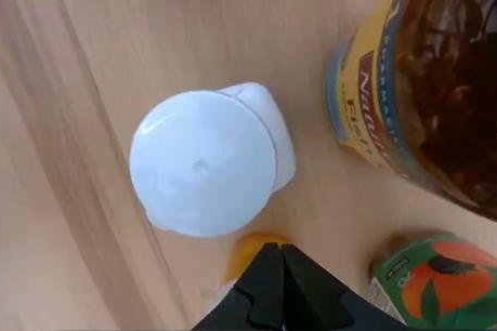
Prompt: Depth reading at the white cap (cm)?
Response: 9.2 cm

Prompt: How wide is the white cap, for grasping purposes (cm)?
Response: 3.9 cm

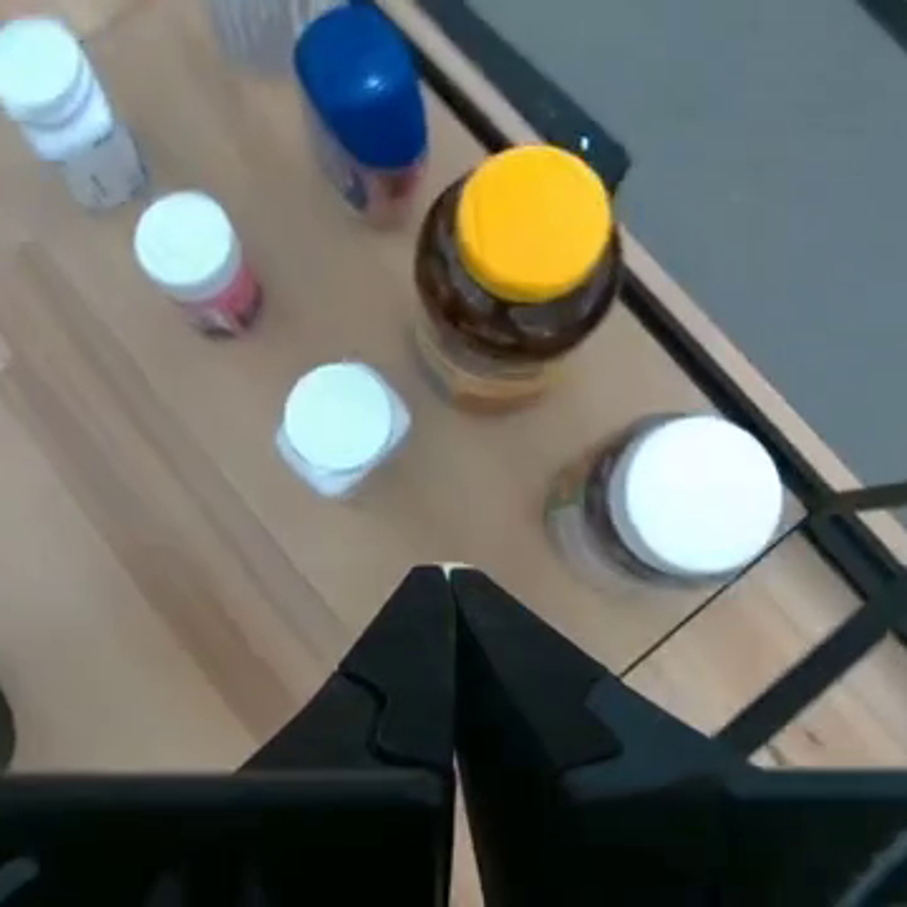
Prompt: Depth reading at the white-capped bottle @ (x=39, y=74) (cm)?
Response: 32.2 cm

